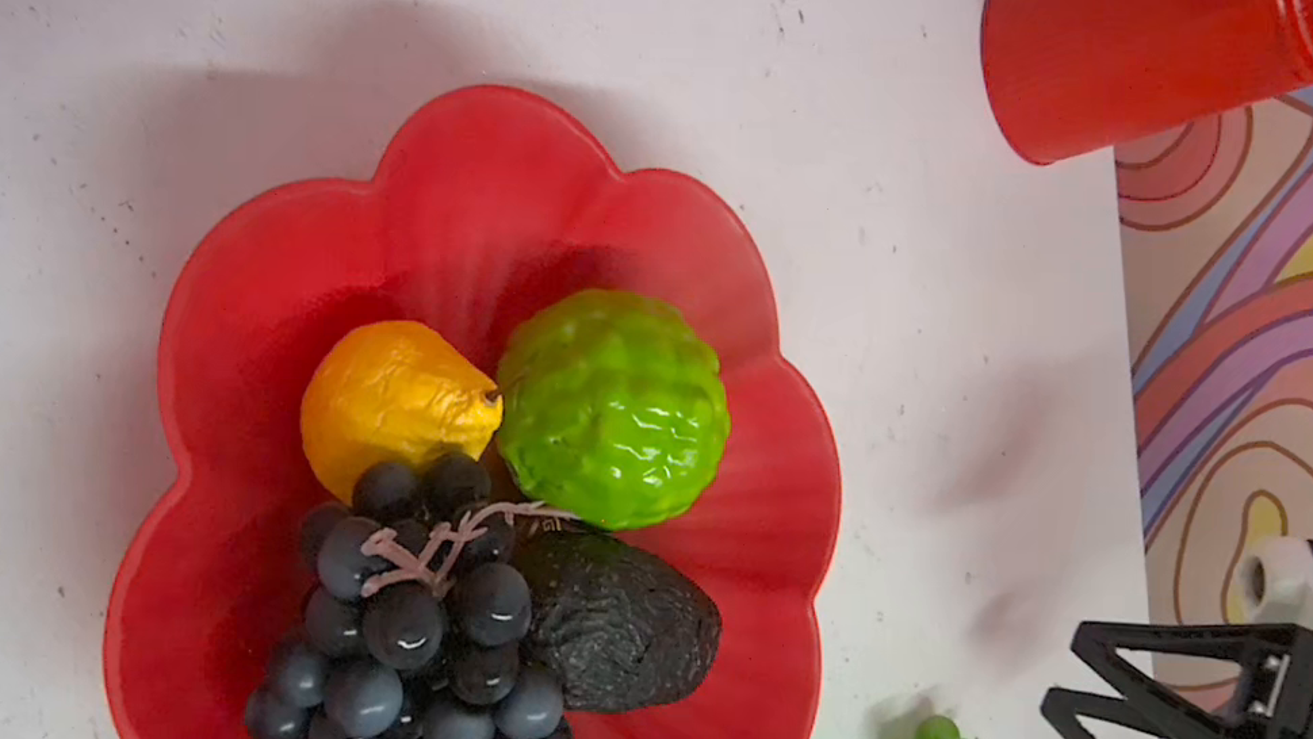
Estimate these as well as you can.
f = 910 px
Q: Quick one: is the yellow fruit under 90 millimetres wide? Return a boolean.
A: true
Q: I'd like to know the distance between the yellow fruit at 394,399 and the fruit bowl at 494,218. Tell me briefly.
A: 78 millimetres or so.
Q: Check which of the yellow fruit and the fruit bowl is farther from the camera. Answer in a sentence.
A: The fruit bowl is the farther one.
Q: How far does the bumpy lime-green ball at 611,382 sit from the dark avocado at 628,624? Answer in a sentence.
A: That's roughly 70 millimetres.
